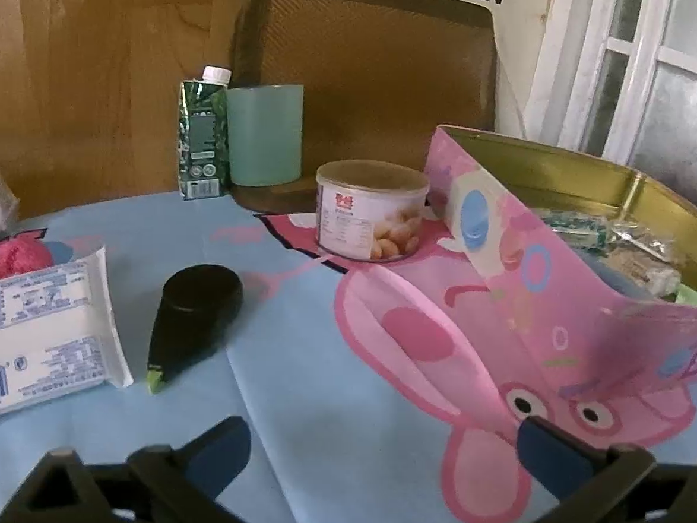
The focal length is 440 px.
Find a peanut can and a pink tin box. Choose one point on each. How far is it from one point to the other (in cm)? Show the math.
Peanut can: pixel (370, 210), depth ≈ 29.6 cm
Pink tin box: pixel (587, 320), depth ≈ 21.0 cm
Gap across the image ≈ 13.6 cm
Depth gap = 29.6 - 21.0 = 8.6 cm
Distance = √(gap across the image² + depth gap²) = √(13.6² + 8.6²) = 16.1 cm
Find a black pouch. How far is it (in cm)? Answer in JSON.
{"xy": [195, 320], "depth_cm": 21.5}
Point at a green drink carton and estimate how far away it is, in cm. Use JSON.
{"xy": [204, 133], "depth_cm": 37.0}
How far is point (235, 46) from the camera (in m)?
0.384
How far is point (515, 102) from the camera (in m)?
0.626
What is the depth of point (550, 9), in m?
0.540
